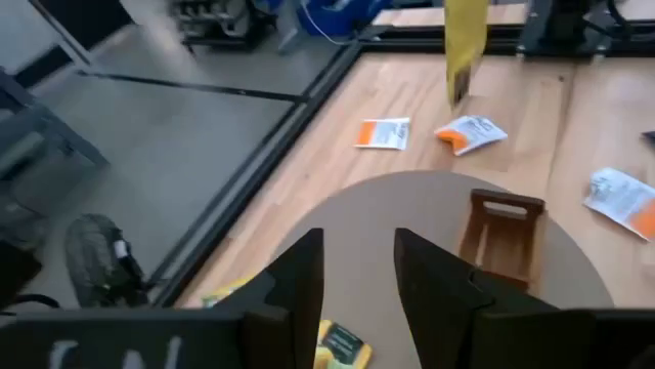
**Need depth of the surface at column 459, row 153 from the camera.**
472 mm

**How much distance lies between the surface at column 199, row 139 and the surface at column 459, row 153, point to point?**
2192 mm

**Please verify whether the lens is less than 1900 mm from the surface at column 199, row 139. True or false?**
false

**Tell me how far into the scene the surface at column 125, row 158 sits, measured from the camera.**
2458 mm

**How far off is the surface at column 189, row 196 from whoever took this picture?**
1978 mm

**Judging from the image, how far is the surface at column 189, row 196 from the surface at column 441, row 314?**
2094 mm

